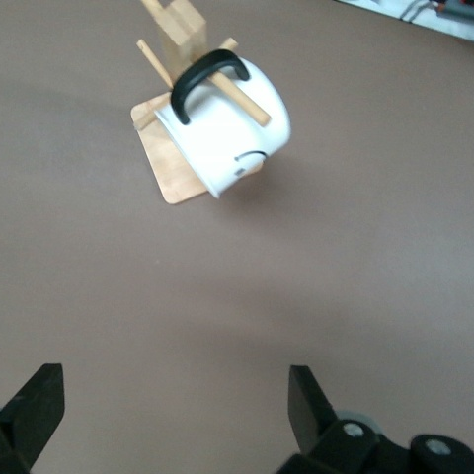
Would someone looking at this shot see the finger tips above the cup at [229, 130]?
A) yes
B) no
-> B) no
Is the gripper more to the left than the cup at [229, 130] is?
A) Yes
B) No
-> A) Yes
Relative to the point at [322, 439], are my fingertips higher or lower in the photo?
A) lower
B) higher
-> B) higher
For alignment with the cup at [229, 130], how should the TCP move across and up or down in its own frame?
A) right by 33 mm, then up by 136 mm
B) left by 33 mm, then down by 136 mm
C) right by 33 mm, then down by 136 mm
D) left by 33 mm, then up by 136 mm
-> A) right by 33 mm, then up by 136 mm
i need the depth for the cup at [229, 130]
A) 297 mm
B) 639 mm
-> A) 297 mm
